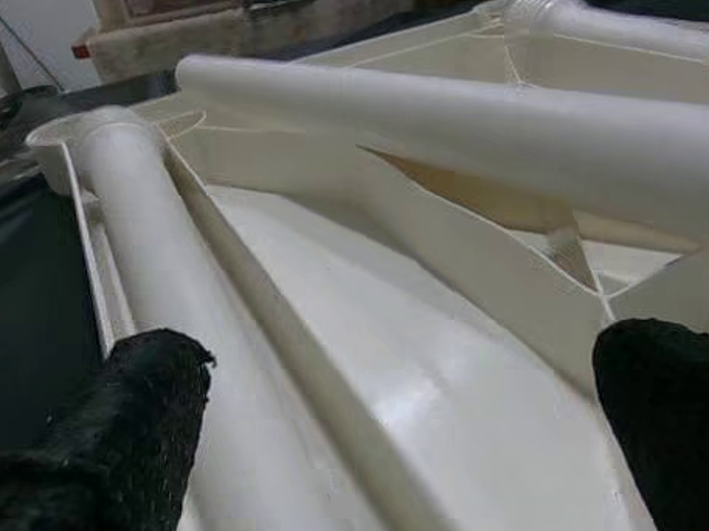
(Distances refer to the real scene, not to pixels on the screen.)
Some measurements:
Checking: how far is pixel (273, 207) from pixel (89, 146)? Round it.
10 cm

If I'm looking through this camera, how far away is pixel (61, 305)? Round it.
28 cm

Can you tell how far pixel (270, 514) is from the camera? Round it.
13 cm

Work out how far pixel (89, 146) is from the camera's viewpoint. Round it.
33 cm

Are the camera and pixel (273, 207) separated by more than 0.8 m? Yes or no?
no

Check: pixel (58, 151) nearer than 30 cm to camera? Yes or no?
no

